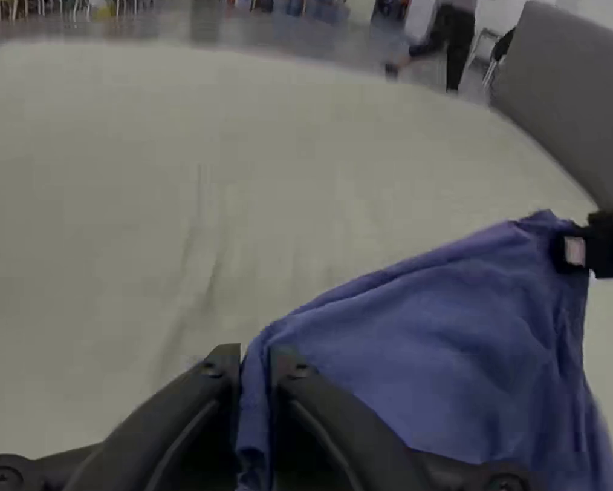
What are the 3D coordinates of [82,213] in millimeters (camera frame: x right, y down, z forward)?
(-280, -34, 369)

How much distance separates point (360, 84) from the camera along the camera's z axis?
3.250 ft

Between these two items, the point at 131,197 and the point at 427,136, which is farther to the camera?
the point at 427,136

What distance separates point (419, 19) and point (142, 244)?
732.9cm

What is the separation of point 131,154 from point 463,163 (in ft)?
2.289

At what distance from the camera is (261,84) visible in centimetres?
80.4

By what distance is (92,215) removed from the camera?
1.215ft

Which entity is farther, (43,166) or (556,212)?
(556,212)

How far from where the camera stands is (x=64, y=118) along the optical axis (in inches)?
19.70

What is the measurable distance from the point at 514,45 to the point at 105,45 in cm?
154.1

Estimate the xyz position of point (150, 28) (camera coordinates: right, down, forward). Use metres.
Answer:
(-1.757, -2.492, 3.124)

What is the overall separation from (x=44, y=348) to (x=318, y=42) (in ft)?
15.474

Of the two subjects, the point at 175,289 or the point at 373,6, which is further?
the point at 373,6

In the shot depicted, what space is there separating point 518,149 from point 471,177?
1.434 feet

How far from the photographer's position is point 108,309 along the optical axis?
29.9cm

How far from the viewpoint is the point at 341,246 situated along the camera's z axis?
1.466 ft

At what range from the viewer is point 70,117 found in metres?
0.508

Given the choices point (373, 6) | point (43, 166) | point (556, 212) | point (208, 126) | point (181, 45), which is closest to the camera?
point (43, 166)

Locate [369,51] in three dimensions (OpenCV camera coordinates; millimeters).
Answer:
(982, -2717, 4352)

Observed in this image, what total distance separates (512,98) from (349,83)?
739 mm

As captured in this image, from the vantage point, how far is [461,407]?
7.05 inches

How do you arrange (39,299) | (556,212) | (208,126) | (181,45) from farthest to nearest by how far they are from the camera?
(181,45) > (556,212) > (208,126) > (39,299)

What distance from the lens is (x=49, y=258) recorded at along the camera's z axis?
0.311 metres
